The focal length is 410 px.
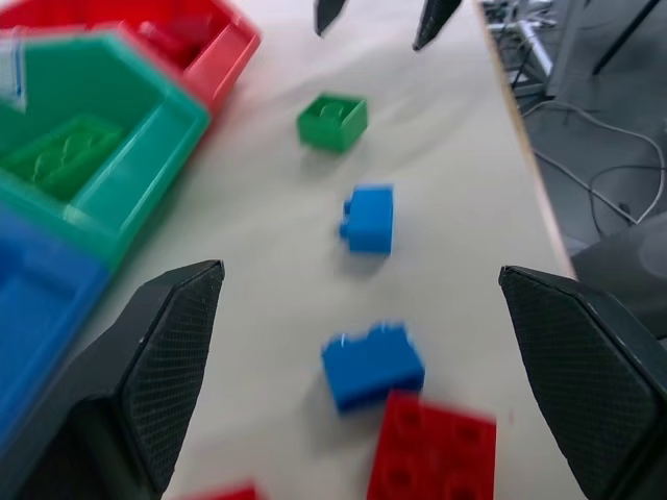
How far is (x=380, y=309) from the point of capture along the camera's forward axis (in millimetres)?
169

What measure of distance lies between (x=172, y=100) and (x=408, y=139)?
0.457 ft

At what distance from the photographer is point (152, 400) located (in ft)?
0.208

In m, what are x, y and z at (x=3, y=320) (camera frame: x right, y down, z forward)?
(-0.110, 0.023, 0.136)

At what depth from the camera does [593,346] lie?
68 mm

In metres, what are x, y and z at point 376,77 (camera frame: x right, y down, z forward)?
(0.032, -0.131, 0.307)

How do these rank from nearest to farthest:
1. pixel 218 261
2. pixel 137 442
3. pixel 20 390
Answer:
1. pixel 137 442
2. pixel 218 261
3. pixel 20 390

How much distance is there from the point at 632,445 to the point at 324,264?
0.465ft

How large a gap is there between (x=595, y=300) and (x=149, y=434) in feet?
0.262

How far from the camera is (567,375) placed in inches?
2.95

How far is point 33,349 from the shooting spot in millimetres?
137

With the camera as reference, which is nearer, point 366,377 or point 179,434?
point 179,434

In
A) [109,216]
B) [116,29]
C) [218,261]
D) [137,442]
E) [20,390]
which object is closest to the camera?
[137,442]

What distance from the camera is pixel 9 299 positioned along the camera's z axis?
0.139 m

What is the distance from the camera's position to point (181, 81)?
24.1 centimetres

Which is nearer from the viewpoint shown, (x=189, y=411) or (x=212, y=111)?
(x=189, y=411)

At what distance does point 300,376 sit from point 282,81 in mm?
251

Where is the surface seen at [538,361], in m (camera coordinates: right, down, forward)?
(0.043, 0.023, 0.086)

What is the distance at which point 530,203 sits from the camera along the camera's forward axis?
0.196 meters

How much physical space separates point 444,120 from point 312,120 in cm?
8.3

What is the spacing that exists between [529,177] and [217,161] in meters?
0.184

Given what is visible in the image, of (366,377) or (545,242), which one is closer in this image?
(366,377)

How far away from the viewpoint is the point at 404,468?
0.110m
